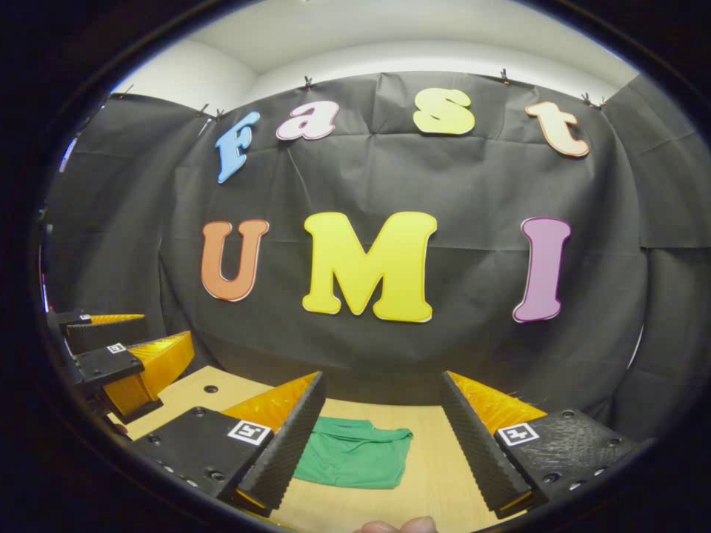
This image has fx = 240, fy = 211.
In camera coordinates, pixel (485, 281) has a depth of 52.9cm.
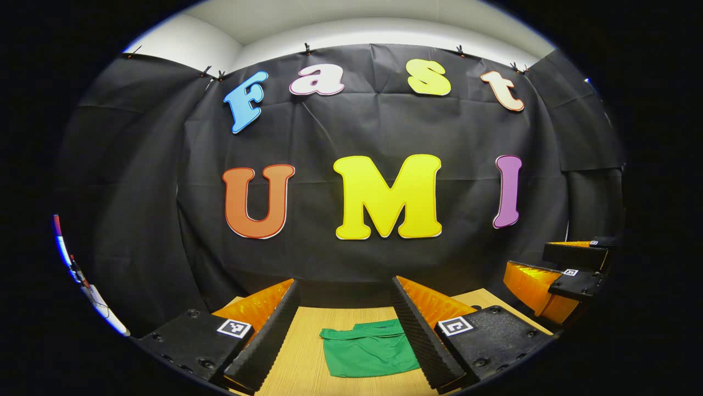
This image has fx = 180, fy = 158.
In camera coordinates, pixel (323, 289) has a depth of 47.9cm.
